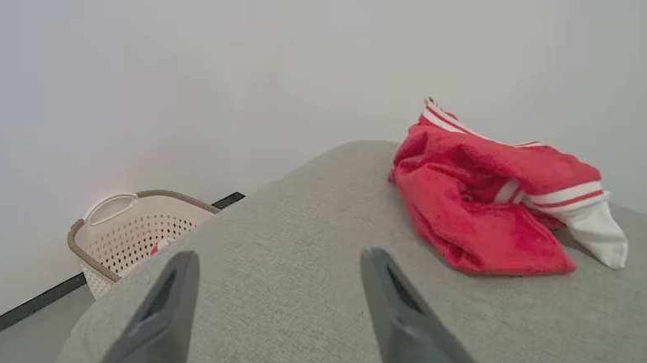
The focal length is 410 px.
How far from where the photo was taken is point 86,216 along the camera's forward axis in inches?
30.04

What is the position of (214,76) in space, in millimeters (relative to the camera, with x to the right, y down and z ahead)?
(-250, -242, 925)

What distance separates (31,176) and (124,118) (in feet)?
0.650

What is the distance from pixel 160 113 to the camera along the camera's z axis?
83.6cm

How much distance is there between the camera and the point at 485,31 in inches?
25.55

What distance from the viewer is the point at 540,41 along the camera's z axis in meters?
0.618

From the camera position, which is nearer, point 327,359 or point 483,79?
point 327,359

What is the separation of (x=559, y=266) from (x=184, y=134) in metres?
0.786

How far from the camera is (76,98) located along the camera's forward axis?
0.679 meters

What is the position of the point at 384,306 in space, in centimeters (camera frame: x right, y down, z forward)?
(1.3, 2.6, 8.6)

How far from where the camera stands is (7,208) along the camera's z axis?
0.639 m

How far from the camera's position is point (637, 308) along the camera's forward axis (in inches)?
11.92

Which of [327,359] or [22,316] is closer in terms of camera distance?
[327,359]

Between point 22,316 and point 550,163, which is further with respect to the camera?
point 22,316

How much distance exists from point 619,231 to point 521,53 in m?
0.360

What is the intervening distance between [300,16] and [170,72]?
11.22 inches

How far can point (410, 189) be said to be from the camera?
382 mm
